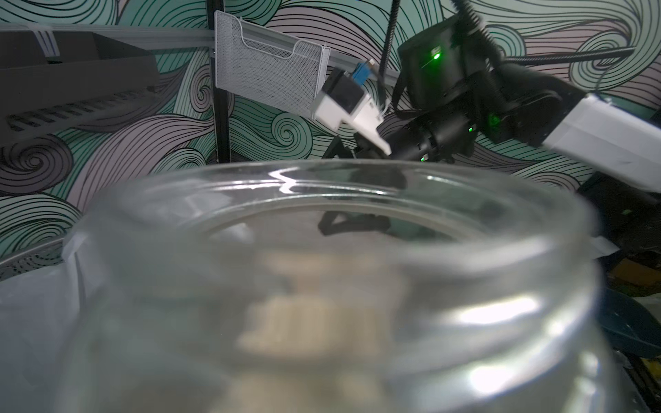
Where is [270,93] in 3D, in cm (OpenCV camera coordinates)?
(-14.6, -28.7, 60.4)

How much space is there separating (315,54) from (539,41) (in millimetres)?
482

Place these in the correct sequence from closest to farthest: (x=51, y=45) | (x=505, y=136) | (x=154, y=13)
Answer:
(x=505, y=136), (x=51, y=45), (x=154, y=13)

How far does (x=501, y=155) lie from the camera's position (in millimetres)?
589

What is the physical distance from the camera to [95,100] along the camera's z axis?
28.3 centimetres

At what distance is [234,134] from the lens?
77.9 centimetres

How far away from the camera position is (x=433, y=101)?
24.3cm

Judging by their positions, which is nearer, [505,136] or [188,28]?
[505,136]

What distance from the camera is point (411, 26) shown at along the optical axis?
0.527 m

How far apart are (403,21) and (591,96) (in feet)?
1.445

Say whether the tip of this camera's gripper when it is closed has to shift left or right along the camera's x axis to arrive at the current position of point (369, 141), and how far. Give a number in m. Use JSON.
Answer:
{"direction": "right", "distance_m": 0.048}

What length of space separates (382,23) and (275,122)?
37.6 centimetres

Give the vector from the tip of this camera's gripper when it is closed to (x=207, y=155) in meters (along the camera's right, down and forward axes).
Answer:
(-0.393, -0.221, 0.668)

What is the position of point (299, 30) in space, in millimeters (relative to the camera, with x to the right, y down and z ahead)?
(-68, -424, 580)

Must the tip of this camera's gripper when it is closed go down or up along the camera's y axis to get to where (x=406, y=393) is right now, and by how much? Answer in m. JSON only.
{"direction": "down", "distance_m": 0.037}

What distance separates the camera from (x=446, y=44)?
0.217 m

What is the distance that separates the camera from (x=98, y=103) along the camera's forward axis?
0.287 metres

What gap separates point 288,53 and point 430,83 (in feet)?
1.451

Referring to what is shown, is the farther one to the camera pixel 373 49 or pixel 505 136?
pixel 373 49

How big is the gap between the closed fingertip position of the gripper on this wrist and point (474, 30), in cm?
27.1

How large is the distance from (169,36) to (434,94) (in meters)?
0.567

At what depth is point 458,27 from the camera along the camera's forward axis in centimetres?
21.3

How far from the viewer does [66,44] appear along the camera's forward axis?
0.332 m

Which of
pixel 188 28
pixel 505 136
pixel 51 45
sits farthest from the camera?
pixel 188 28

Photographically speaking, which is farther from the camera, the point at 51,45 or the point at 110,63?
the point at 51,45

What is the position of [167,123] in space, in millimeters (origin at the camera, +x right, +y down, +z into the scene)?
(-400, -206, 581)

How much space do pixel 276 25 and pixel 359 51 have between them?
0.721 feet
